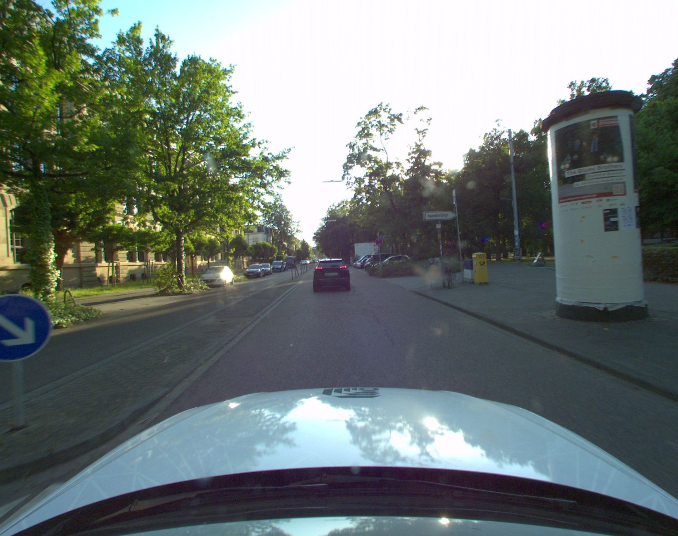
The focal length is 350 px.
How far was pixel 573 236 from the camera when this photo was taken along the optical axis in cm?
664

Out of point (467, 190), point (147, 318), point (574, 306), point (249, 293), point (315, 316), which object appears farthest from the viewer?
point (467, 190)

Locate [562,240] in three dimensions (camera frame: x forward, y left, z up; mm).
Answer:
(6887, -4508, 559)

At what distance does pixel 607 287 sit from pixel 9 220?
98.3 ft

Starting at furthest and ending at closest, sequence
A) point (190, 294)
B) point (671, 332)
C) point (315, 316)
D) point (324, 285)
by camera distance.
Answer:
point (190, 294), point (324, 285), point (315, 316), point (671, 332)

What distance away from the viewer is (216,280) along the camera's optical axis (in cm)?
2451

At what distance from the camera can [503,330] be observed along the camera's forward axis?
6804 mm

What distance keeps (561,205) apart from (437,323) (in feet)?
11.3

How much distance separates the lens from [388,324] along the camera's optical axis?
779 centimetres

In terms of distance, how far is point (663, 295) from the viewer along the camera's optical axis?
8.15 metres

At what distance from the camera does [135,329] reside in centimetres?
881

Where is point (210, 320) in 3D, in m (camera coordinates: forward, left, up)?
(9.19, 3.36, -1.35)

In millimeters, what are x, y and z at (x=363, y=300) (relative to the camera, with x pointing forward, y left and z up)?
(12259, -871, -1130)

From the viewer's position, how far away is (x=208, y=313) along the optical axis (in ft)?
36.2

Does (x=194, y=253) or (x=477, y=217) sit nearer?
(x=477, y=217)

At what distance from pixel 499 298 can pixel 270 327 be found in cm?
668

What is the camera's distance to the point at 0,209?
21.2 meters

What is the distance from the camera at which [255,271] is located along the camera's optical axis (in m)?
37.2

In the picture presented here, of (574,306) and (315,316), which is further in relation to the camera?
(315,316)

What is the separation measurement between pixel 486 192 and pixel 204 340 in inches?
1225

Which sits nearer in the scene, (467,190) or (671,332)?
(671,332)

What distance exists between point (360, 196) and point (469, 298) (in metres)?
29.0

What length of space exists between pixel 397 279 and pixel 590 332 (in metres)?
15.5
